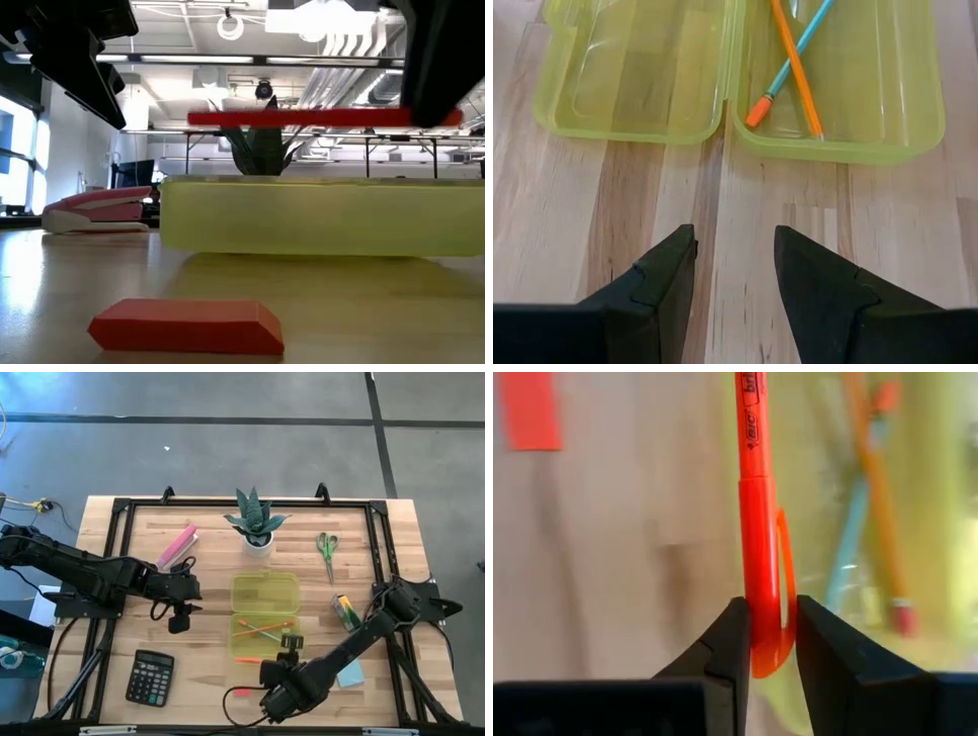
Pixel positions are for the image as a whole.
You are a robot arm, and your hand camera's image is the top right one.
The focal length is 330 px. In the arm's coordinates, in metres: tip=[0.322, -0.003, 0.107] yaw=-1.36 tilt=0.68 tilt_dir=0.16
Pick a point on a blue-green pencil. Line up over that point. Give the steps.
Blue-green pencil: pixel (813, 27)
Going straight down, the gripper lands at: (719, 270)
Offset right in the image ≈ 0.082 m
Offset up in the image ≈ 0.200 m
Image right, in the arm's axes = (cos(yaw), sin(yaw)) = (cos(-1.36), sin(-1.36)) = (0.209, -0.978)
Image up, in the arm's axes = (-sin(yaw), cos(yaw)) = (0.978, 0.209)
Move = offset right · image right + offset up · image up = 0.082 · (0.209, -0.978) + 0.200 · (0.978, 0.209) = (0.213, -0.038) m
New position = tip + move = (0.322, -0.003) + (0.213, -0.038) = (0.535, -0.041) m
Distance to move = √(0.213² + (-0.038)²) = 0.216 m
Lined up before moving (within 0.02 m)? 0.216 ≥ 0.02, so no
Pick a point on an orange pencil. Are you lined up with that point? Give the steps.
Orange pencil: pixel (795, 70)
Going straight down, the gripper lands at: (719, 270)
Offset right in the image ≈ 0.063 m
Offset up in the image ≈ 0.155 m
Image right, in the arm's axes = (cos(yaw), sin(yaw)) = (cos(-1.36), sin(-1.36)) = (0.209, -0.978)
Image up, in the arm's axes = (-sin(yaw), cos(yaw)) = (0.978, 0.209)
Move = offset right · image right + offset up · image up = 0.063 · (0.209, -0.978) + 0.155 · (0.978, 0.209) = (0.165, -0.029) m
New position = tip + move = (0.322, -0.003) + (0.165, -0.029) = (0.487, -0.032) m
Distance to move = √(0.165² + (-0.029)²) = 0.168 m
Lined up (within 0.02 m)? 0.168 ≥ 0.02, so no
